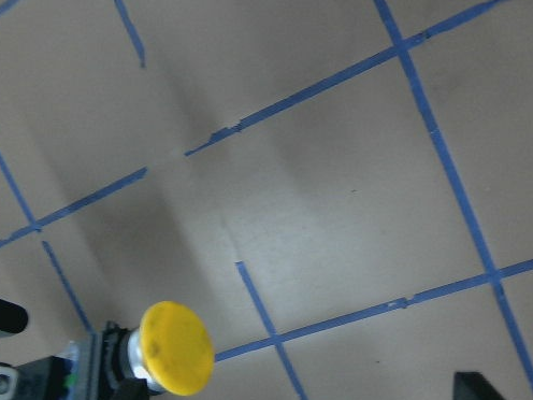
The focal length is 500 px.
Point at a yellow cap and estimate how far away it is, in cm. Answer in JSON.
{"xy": [164, 324], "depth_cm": 36.8}
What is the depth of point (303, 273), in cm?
59.0
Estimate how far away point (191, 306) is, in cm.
64.1
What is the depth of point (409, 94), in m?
0.486
